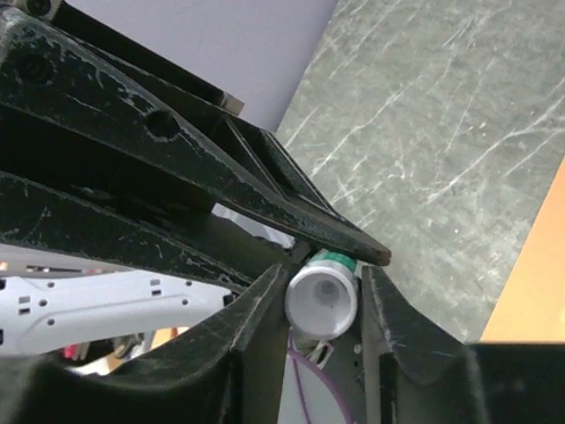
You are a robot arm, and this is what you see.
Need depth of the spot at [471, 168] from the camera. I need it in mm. 446 mm
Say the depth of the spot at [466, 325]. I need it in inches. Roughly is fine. 17 in
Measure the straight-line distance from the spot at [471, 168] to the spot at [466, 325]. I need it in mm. 146 mm
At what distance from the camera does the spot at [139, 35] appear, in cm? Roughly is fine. 62 cm
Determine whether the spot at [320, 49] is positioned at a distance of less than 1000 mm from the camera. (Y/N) Y
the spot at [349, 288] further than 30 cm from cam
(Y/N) N
